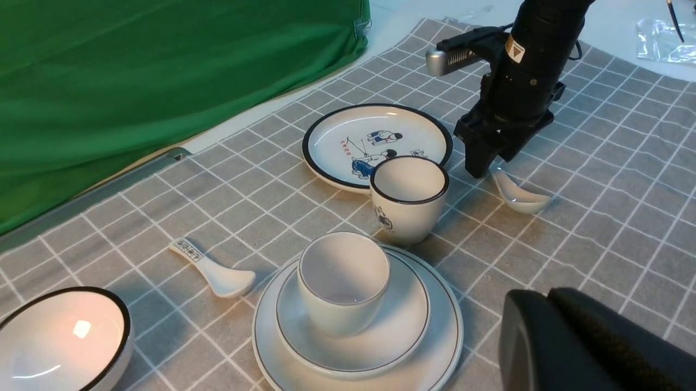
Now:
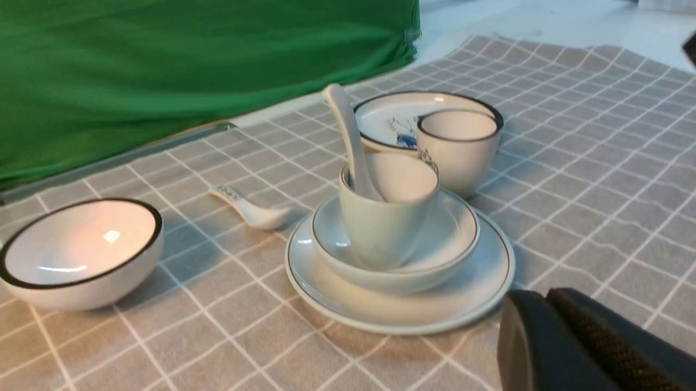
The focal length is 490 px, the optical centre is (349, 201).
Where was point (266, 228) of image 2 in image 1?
[231, 297]
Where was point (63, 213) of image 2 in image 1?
[31, 308]
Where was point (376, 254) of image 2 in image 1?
[337, 334]
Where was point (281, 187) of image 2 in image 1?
[242, 234]
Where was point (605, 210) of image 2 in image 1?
[545, 250]
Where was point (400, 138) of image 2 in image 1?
[355, 165]
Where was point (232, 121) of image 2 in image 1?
[185, 146]
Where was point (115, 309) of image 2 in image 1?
out of view
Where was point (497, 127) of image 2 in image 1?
[445, 181]
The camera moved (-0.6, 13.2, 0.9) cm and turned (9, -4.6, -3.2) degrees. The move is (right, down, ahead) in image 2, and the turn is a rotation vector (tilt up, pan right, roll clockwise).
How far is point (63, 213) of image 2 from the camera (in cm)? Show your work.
In image 1: (31, 308)
Lens distortion: small
Corrected for the turn = (31, 308) rotated by (-9, 4.6, 3.2) degrees = (64, 368)
Parallax in y = 368 − 213 = 155 px
Pixels from centre = 368 − 201 = 167 px
Depth = (focal length × move down − pixels from centre × move ahead) / parallax = (490 × 13.2 − 167 × 0.9) / 155 = (6468 − 150.3) / 155 = 6317.7 / 155 = 40.8 cm
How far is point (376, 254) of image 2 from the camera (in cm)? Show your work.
In image 1: (337, 334)
Lens distortion: small
Corrected for the turn = (337, 334) rotated by (-9, 4.6, 3.2) degrees = (367, 421)
Parallax in y = 421 − 254 = 167 px
Pixels from centre = 421 − 201 = 220 px
Depth = (focal length × move down − pixels from centre × move ahead) / parallax = (490 × 13.2 − 220 × 0.9) / 167 = (6468 − 198) / 167 = 6270 / 167 = 37.5 cm
